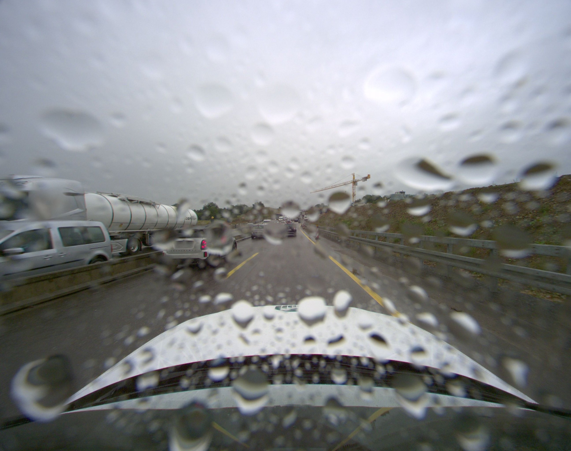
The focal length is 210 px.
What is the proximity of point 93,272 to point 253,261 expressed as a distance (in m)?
5.06

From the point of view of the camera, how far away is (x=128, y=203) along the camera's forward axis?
40.9ft

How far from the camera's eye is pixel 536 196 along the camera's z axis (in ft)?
37.4

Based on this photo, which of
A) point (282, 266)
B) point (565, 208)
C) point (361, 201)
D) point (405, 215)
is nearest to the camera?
point (282, 266)

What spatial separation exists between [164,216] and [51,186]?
742 centimetres

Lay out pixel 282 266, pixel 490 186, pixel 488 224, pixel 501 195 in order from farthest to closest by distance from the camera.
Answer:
pixel 490 186 > pixel 501 195 > pixel 488 224 > pixel 282 266

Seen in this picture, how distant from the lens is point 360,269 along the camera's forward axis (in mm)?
7041

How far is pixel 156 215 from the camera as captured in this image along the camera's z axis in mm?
14706

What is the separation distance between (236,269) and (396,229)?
56.3 ft

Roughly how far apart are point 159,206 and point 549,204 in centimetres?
2272

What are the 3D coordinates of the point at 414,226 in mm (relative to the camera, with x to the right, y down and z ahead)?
(10025, 151, 17201)

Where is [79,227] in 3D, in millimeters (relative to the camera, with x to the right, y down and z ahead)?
(-6318, 107, 6425)

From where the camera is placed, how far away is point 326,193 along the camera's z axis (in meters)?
21.9

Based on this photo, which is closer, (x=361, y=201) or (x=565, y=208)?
(x=565, y=208)

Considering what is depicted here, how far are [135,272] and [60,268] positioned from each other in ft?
5.33

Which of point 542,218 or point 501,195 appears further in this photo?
point 501,195

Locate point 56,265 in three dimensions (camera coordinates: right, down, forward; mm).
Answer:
(-5909, 1041, 5418)

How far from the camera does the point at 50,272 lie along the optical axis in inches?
211

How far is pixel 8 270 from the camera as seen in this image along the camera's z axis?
14.9ft

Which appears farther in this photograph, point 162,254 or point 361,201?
point 361,201

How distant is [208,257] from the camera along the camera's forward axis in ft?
23.0

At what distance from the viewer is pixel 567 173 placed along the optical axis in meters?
11.5

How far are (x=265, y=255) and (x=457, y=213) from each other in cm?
1440
